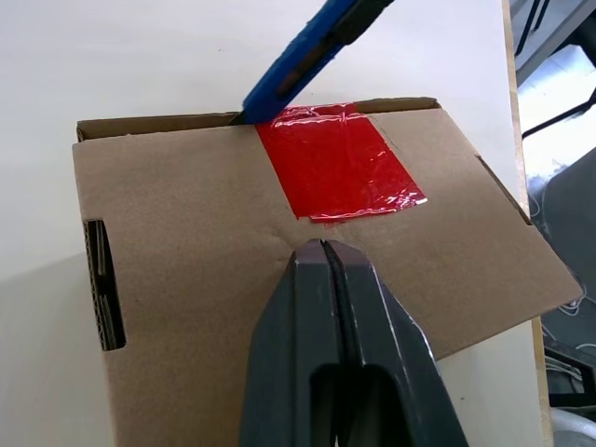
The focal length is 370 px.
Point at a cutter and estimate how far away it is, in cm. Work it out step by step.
Location: (303, 57)
Endpoints: (295, 38), (324, 66)
Size in pixels = √((324 - 295)² + (66 - 38)²) = 40 px
Physical size ≈ 1.3 cm
Depth = focal length × physical size / size in pixels = 370 × 1.3 / 40 = 12.0 cm
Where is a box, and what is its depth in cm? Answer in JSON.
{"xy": [204, 242], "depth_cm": 9.9}
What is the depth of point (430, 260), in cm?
11.3
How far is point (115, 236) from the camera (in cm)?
9.5
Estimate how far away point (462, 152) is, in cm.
14.6
